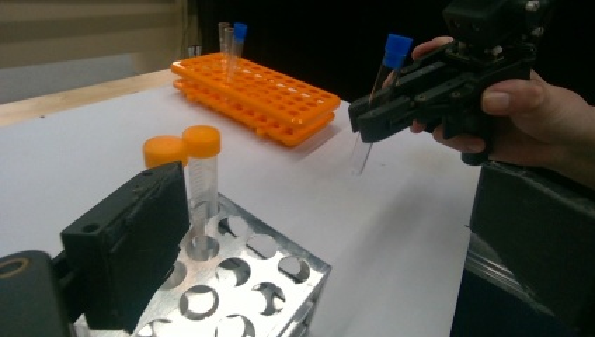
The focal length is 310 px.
Q: Which is it in the photo: is the orange cap at [201, 136] up or down from the blue cap at [397, 45]?
A) up B) down
A: B)
Q: In image coordinates, is the blue cap at [397, 45] located right or left of the orange rack at [284, 108]?
A) right B) left
A: A)
Q: With fingers that open to 2.9 cm, is the orange cap at [201, 136] too wide for the gripper to close around it?
A) Yes B) No
A: B)
Q: The orange cap at [201, 136] is the target. Which way does the blue cap at [397, 45] have to move in the image to reach it, right or left?
A) right B) left
A: B)
Q: hey, quick one: if someone slid the orange rack at [284, 108] over to the orange cap at [201, 136], would it be getting closer to the camera or farther from it?
A) farther B) closer
A: B)
Q: If the blue cap at [397, 45] stays put, does the orange rack at [284, 108] need a nudge closer to the camera or farther from the camera to meet it?
A) farther B) closer
A: B)
